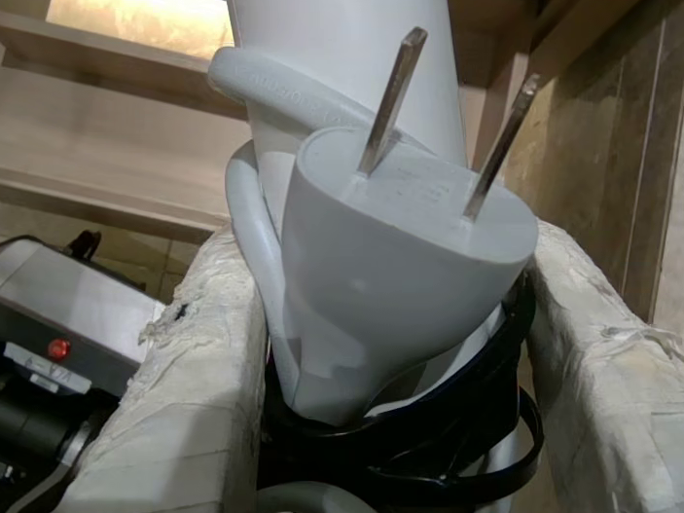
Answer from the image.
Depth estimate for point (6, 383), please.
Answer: 895 mm
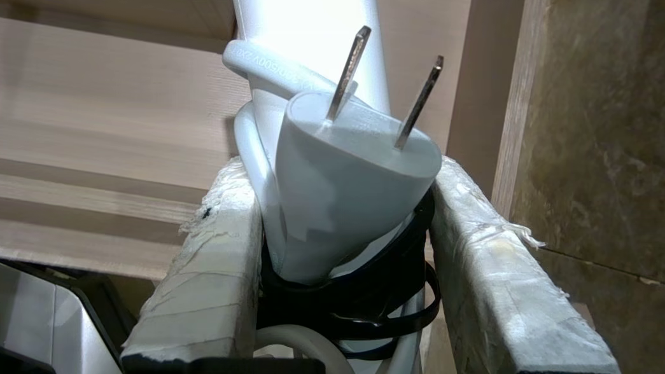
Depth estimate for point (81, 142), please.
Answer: 429 mm
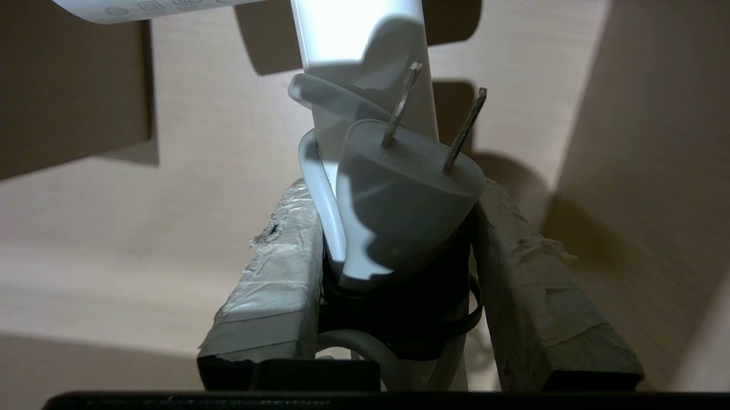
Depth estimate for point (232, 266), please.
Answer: 258 mm
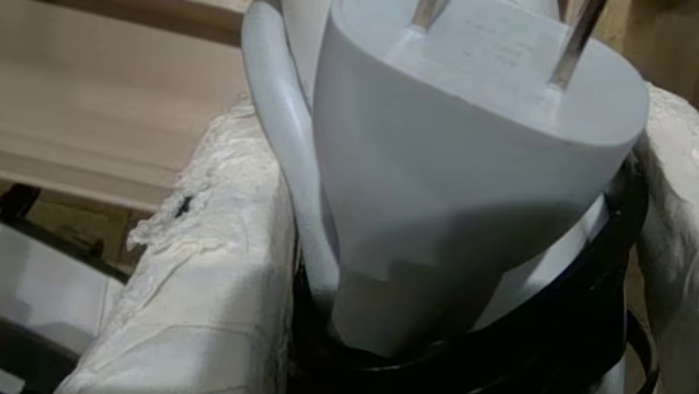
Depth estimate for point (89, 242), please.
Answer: 1078 mm
